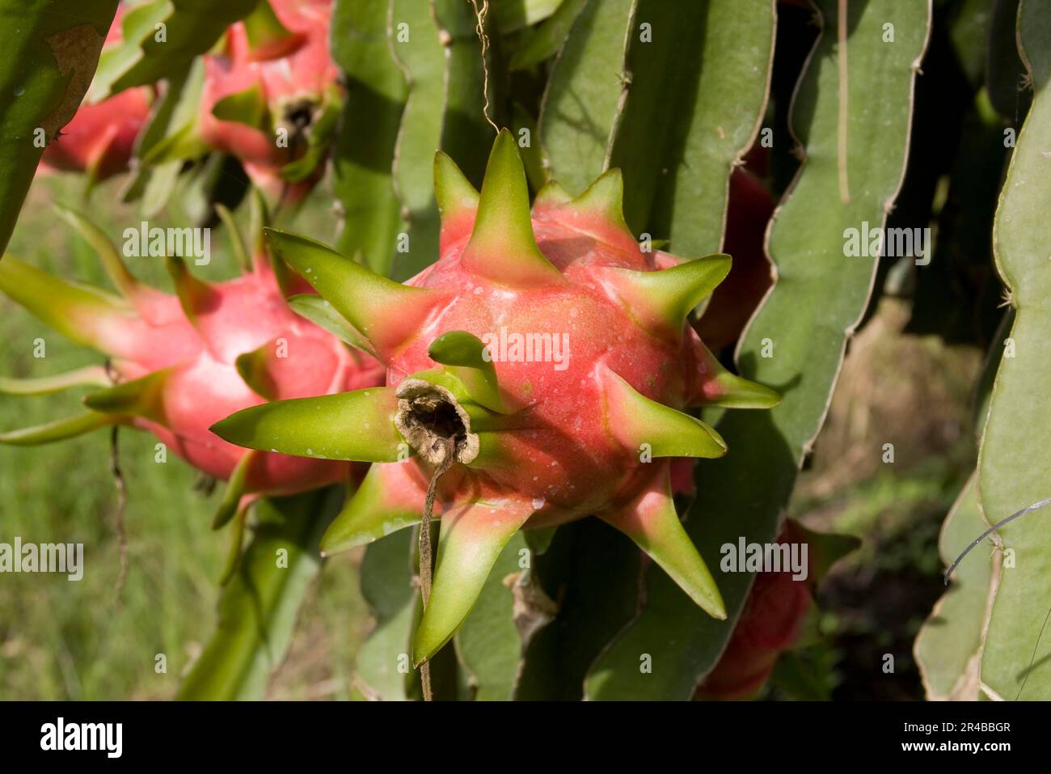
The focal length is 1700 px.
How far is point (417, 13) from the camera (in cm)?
65.5
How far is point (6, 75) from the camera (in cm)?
53.3
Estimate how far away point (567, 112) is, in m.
0.621
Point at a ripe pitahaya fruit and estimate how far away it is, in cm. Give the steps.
Position in the image: (516, 382)
Opposite edges: (217, 433), (697, 336)
Size in pixels = sqrt((697 - 217)**2 + (433 - 336)**2) = 490 px
Real size ~ 14.5 cm
Depth = focal length * real size / size in pixels = 1700 * 14.5 / 490 = 50.3 cm
